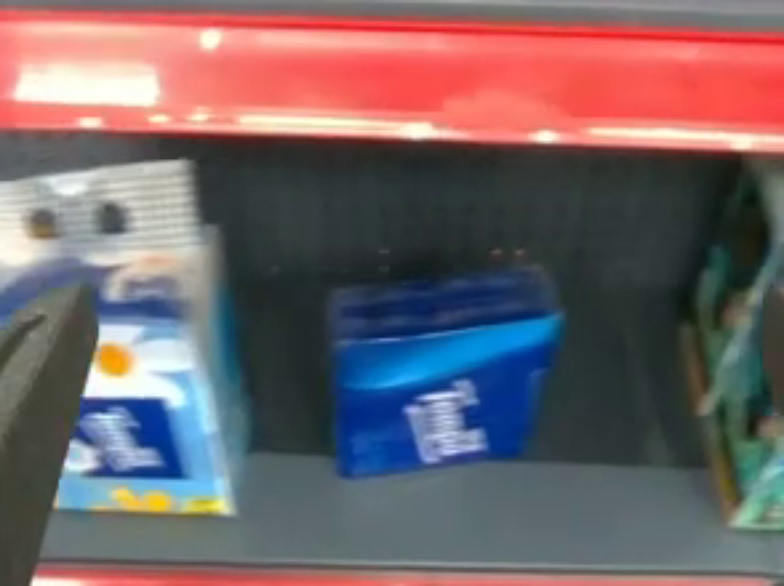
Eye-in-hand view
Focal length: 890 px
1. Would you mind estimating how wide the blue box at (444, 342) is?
6.0 inches
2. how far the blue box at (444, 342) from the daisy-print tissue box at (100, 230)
9.1 inches
